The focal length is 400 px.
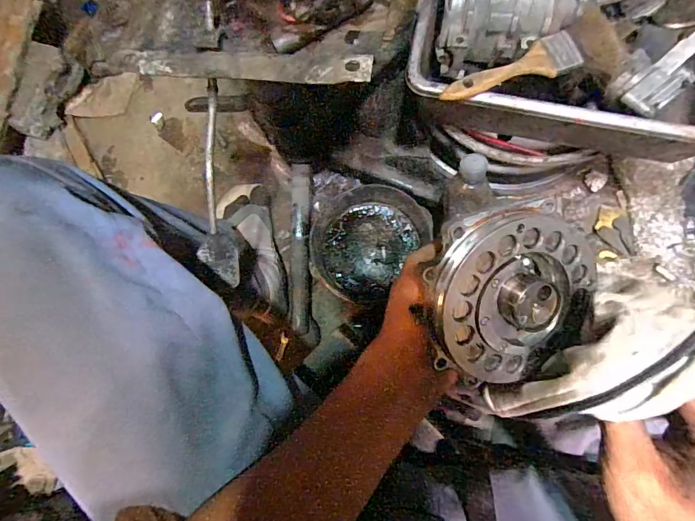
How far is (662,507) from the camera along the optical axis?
0.214m

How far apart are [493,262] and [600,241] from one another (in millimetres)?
558

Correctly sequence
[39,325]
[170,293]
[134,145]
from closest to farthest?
[39,325] < [170,293] < [134,145]

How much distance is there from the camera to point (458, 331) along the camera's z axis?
260 millimetres

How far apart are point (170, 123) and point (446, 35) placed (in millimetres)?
546

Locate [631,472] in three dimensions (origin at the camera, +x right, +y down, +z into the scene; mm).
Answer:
(147, 110, 220)

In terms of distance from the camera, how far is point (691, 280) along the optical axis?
0.676 metres

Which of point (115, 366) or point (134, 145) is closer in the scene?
point (115, 366)

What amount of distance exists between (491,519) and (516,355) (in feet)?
0.604

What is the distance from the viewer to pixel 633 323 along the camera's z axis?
223 mm

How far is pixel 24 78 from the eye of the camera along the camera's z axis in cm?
71.9

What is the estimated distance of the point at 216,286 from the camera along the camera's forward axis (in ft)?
1.388

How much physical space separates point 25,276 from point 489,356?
302mm

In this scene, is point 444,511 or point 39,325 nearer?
point 39,325

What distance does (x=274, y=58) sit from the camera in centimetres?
32.3

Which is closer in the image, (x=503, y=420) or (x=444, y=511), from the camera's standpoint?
(x=444, y=511)

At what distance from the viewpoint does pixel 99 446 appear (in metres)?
0.264

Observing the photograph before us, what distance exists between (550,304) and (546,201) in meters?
0.066

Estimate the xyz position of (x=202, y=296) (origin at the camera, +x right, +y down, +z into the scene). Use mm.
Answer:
(-123, 30, 331)

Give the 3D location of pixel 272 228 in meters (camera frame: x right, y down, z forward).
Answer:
(-0.139, -0.059, 0.729)

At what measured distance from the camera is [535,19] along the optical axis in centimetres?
47.4

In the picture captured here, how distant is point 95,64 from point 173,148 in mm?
234

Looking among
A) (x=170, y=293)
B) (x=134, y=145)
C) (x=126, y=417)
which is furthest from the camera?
(x=134, y=145)
